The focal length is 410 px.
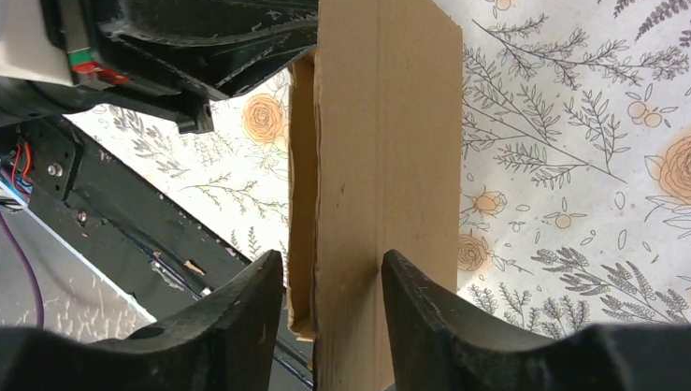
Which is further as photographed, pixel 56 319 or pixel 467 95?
pixel 56 319

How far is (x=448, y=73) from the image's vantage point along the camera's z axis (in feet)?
0.746

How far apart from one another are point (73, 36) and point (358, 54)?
0.090 meters

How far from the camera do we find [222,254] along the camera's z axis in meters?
0.362

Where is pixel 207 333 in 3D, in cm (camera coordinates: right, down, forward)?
(-2.5, 2.5, 7.1)

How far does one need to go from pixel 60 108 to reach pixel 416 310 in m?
0.180

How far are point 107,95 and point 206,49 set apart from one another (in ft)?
0.176

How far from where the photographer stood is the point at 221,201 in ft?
1.161

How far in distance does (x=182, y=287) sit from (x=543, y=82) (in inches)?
13.60

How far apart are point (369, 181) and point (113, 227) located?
35.8 cm

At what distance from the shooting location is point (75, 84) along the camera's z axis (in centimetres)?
13.3

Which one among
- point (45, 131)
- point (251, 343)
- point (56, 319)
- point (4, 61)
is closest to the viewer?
point (251, 343)

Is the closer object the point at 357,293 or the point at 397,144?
the point at 357,293

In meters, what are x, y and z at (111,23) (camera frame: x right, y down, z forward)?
(-0.073, -0.053, 0.125)

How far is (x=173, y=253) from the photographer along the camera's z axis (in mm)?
382

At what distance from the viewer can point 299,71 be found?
130 mm

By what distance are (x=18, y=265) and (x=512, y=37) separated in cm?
57.2

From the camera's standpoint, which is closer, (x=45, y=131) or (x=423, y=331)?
(x=423, y=331)

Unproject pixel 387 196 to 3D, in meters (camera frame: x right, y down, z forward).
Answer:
(0.016, 0.001, 0.154)

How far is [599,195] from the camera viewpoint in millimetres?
256

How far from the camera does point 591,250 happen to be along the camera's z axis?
0.861ft

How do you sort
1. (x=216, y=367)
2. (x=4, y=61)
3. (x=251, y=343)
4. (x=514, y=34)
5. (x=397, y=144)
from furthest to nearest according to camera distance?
(x=514, y=34) → (x=397, y=144) → (x=4, y=61) → (x=251, y=343) → (x=216, y=367)

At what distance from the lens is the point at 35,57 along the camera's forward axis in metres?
0.119
